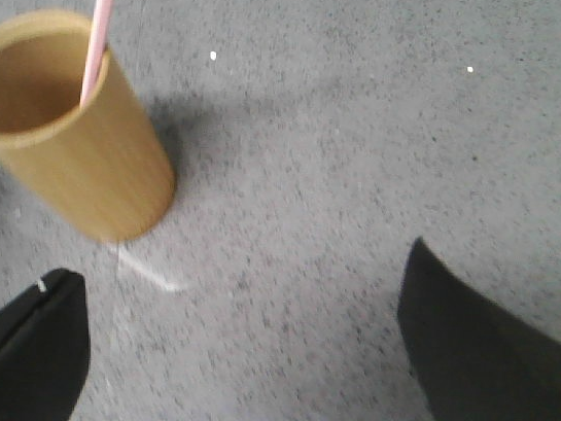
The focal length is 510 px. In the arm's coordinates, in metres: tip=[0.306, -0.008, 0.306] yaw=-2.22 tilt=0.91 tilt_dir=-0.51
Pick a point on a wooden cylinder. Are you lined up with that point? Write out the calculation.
Wooden cylinder: pixel (93, 159)
Where the gripper would land if lowered vertically: (310, 399)
Offset right in the picture ≈ -0.093 m
Offset up in the picture ≈ 0.104 m
Picture right, in the arm's axes = (cos(yaw), sin(yaw)) = (cos(-2.22), sin(-2.22)) = (-0.605, -0.797)
Picture up, in the arm's axes = (-sin(yaw), cos(yaw)) = (0.797, -0.605)
Move = offset right · picture right + offset up · picture up = -0.093 · (-0.605, -0.797) + 0.104 · (0.797, -0.605) = (0.139, 0.011) m
Target = tip + move = (0.306, -0.008) + (0.139, 0.011) = (0.445, 0.003) m
Distance to move = √(0.139² + 0.011²) = 0.139 m
Lined up (within 0.02 m)? 0.139 ≥ 0.02, so no
